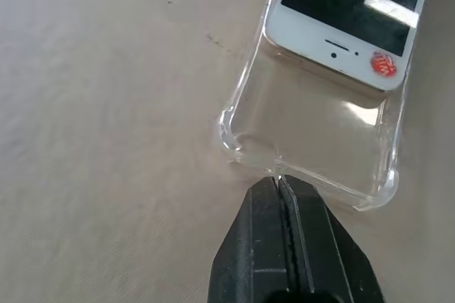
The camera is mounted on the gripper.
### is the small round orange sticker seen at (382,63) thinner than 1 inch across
yes

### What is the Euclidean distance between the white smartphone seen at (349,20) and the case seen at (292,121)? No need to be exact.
2 inches

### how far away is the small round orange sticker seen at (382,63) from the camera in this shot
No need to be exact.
5 inches

